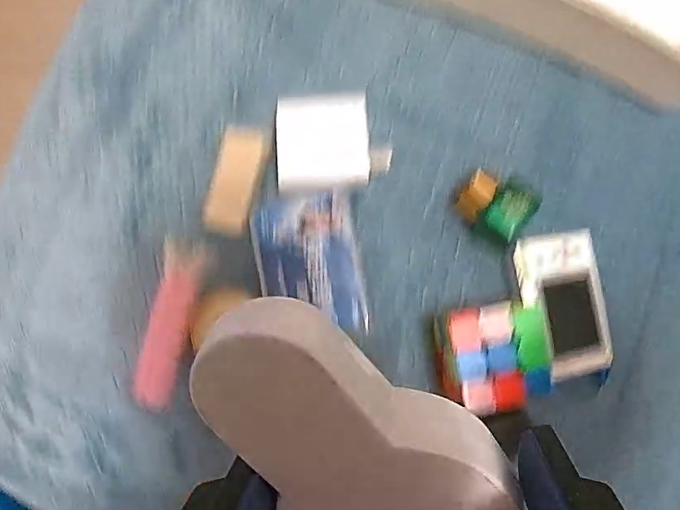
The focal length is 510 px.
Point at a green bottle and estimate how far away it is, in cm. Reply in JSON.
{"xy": [500, 203], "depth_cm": 29.9}
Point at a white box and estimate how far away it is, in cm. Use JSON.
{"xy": [320, 142], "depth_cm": 29.3}
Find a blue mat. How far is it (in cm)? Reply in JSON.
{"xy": [668, 219], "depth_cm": 34.9}
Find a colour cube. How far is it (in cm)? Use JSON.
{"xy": [496, 358], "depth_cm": 27.8}
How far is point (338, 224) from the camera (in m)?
0.290
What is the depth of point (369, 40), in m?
0.324
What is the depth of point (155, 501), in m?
0.303
